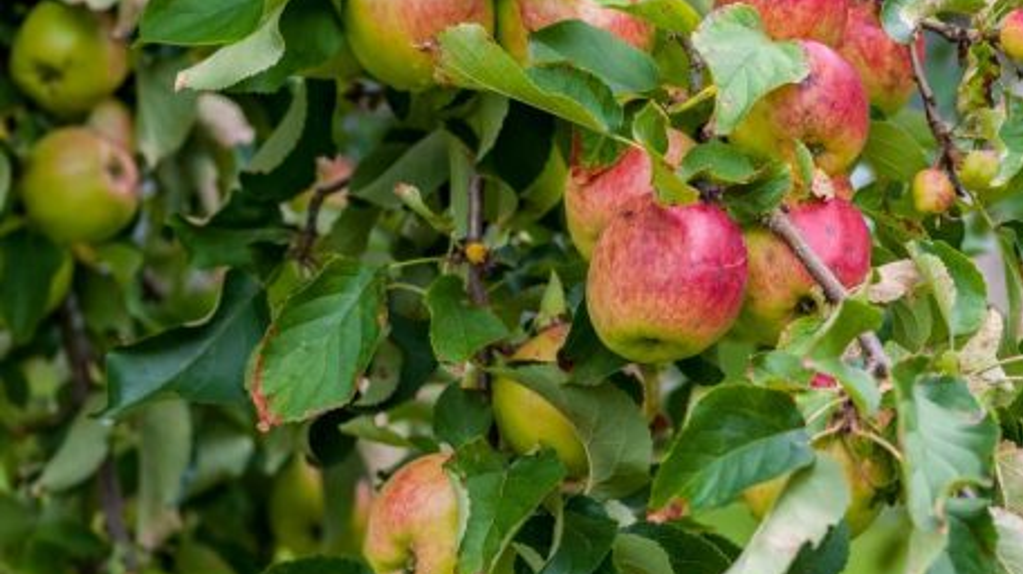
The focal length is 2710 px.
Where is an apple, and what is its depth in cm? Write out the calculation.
Position in the image: (667, 281)
Opposite edges: (609, 346), (725, 214)
Size in the image = sqrt((725 - 609)^2 + (346 - 214)^2) = 176 px
True size ≈ 6.8 cm
Depth = focal length * true size / size in the image = 2710 * 6.8 / 176 = 104.7 cm
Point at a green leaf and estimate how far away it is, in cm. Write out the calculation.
Position in the image: (319, 344)
Opposite edges: (263, 424), (371, 267)
Size in the image = sqrt((371 - 263)^2 + (424 - 267)^2) = 191 px
True size ≈ 8.0 cm
Depth = focal length * true size / size in the image = 2710 * 8.0 / 191 = 113.5 cm
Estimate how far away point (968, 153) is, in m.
1.084
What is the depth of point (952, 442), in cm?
93.9
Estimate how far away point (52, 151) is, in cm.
150.8
